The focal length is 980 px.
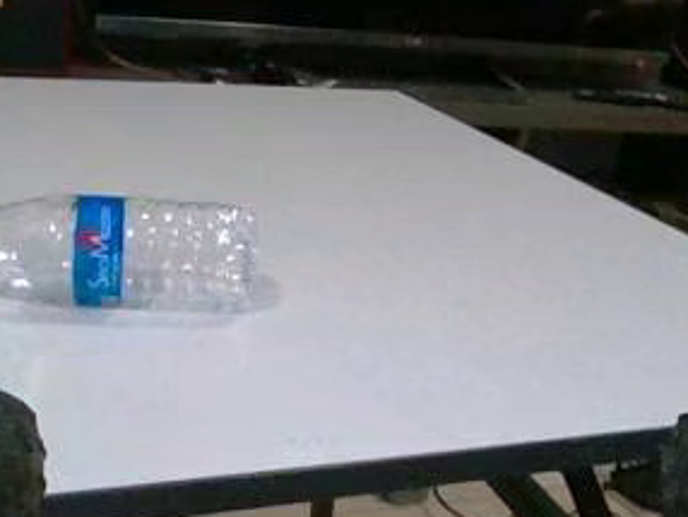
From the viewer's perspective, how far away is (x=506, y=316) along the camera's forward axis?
51.9cm

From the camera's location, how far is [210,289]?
473 mm

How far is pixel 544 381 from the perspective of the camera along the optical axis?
1.477ft

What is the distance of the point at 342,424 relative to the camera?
39.1 cm

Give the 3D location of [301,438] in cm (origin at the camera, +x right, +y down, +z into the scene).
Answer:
(-1.7, 7.1, 37.5)

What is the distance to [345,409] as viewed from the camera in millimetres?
402

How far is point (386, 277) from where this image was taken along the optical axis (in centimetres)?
55.0

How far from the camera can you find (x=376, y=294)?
20.68 inches

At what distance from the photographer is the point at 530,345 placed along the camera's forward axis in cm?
48.6

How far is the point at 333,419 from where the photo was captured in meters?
0.392
